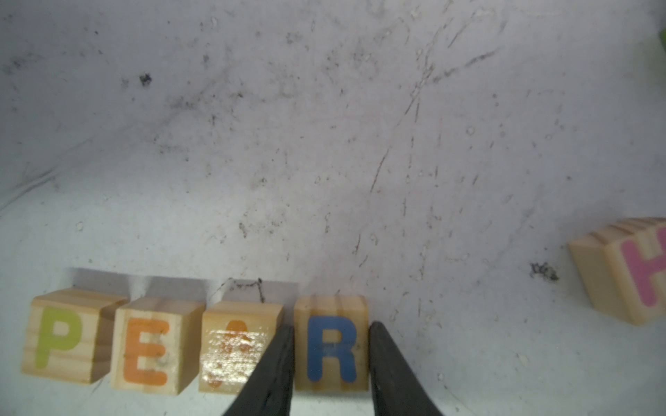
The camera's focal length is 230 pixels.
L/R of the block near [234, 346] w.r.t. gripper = Left.
